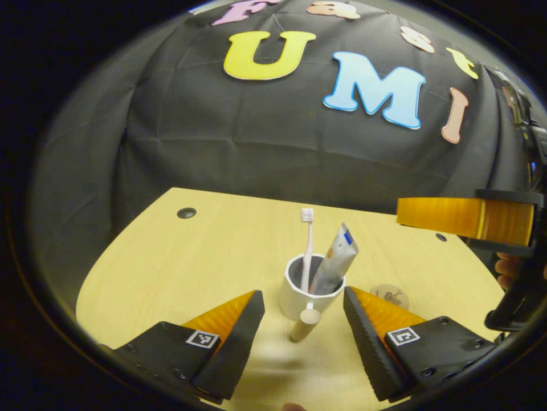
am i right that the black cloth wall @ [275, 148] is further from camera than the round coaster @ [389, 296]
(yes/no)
yes

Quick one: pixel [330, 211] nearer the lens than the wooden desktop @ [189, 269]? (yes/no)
no

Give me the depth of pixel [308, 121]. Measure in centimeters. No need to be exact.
About 51 centimeters from the camera.

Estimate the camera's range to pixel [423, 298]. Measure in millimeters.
246 millimeters or so.

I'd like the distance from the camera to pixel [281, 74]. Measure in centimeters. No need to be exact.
The camera is 43 centimeters from pixel [281, 74].

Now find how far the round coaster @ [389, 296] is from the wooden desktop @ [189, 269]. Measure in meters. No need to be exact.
Roughly 0.41 meters in a straight line.

